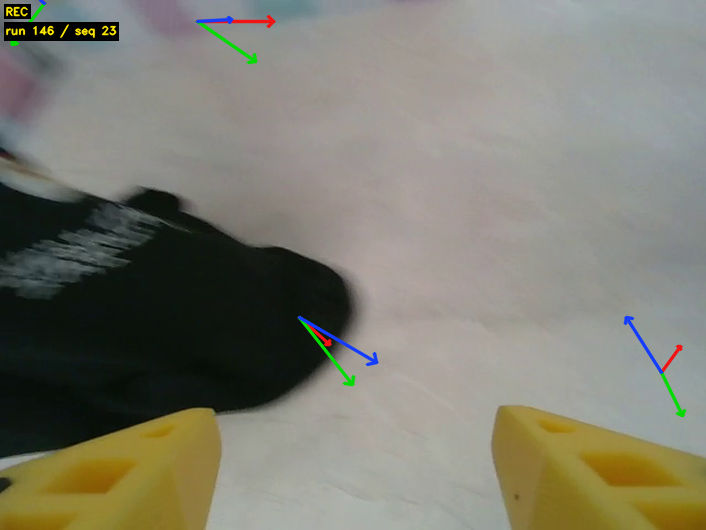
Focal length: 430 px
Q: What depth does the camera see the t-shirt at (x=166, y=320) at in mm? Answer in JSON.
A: {"value_mm": 240}
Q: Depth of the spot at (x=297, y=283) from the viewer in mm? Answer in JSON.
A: {"value_mm": 328}
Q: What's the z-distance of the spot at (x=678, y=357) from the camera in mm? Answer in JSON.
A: {"value_mm": 251}
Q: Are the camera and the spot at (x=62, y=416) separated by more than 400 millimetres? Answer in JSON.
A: {"value": false}
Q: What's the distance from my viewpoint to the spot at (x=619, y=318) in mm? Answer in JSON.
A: {"value_mm": 270}
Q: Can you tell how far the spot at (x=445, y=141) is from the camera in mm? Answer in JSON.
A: {"value_mm": 370}
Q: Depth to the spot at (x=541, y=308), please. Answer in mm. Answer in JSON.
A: {"value_mm": 289}
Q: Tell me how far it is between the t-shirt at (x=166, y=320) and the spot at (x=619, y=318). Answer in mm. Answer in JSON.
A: {"value_mm": 273}
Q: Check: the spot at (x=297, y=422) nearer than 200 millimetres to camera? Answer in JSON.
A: {"value": false}
